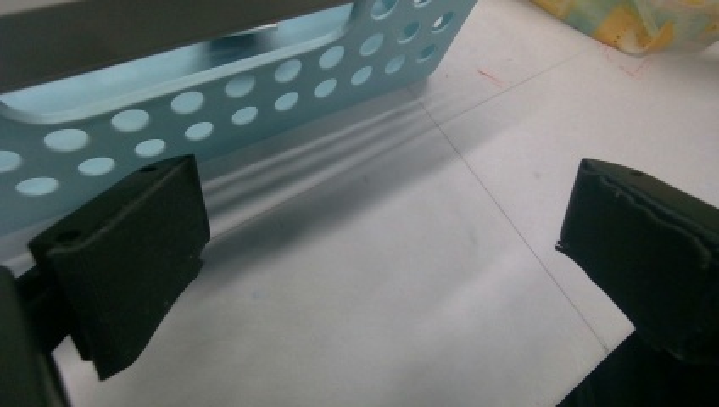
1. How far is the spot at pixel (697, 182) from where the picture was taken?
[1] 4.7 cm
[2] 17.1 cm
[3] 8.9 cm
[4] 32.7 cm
[2]
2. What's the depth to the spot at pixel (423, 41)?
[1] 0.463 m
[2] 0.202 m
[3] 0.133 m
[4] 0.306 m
[3]
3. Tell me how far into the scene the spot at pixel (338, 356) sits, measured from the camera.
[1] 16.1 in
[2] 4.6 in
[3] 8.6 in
[2]
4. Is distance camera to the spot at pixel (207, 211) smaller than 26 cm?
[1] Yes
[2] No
[1]
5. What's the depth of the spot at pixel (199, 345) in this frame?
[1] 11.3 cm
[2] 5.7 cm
[1]
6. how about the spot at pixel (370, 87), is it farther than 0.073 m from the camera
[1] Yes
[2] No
[1]
